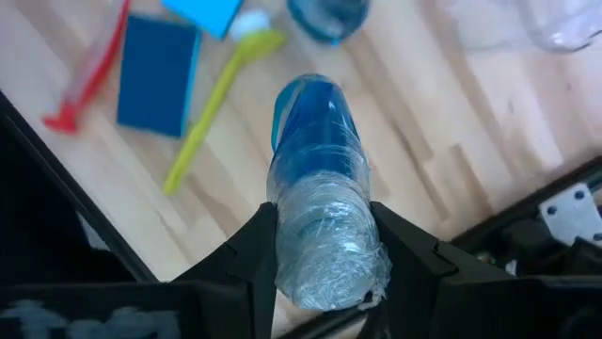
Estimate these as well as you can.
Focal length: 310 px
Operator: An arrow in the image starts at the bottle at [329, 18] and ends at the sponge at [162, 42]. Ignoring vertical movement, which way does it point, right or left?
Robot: Left
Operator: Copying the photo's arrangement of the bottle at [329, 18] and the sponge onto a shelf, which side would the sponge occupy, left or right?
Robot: Left
